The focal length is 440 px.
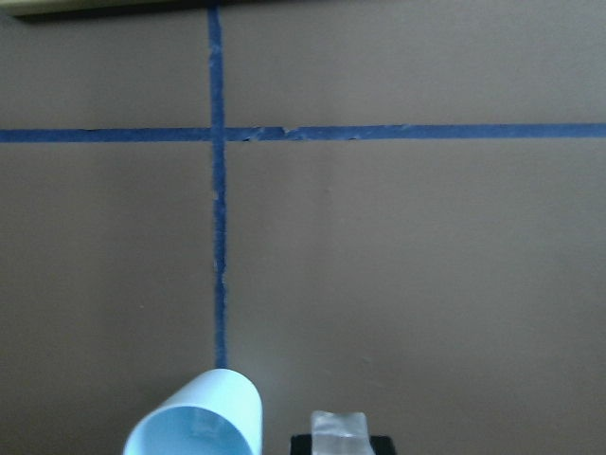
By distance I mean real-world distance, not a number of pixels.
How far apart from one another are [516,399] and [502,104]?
0.210m

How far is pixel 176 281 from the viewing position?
1.058ft

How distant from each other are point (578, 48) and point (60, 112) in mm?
372

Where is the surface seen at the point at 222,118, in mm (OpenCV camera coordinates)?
(-59, -77, 316)

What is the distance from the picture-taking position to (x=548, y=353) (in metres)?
0.312

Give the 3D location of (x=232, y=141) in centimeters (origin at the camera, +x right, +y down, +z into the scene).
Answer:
(-5.2, -6.1, 31.6)

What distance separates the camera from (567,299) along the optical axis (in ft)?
1.017

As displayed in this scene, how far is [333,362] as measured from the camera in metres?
0.320

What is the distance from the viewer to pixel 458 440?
318 millimetres

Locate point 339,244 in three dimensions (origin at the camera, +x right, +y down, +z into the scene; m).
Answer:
(0.025, 0.013, 0.316)

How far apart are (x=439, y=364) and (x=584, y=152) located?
0.181 meters

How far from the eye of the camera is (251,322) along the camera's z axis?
0.321m

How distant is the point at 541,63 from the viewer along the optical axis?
0.998 ft

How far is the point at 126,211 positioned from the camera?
322 mm

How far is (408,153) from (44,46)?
0.906ft

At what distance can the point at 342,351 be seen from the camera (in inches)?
12.56

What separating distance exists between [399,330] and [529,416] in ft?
0.369

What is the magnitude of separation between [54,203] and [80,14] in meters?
0.139
